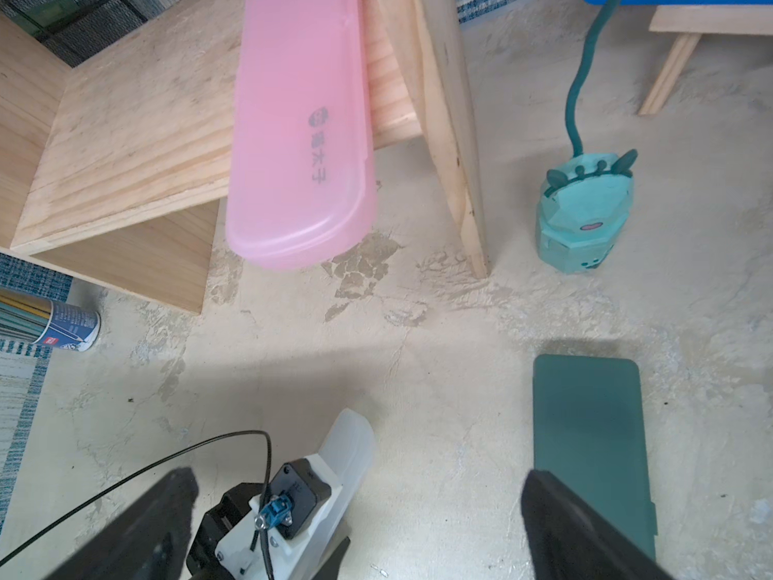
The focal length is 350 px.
Compared with the spot now at the image centre, does the teal toy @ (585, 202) slip out of the picture earlier or later when the camera turns right? -> later
To find the teal toy in a copy of this photo flipped top-to-bottom, should you look on the left or right? -> right
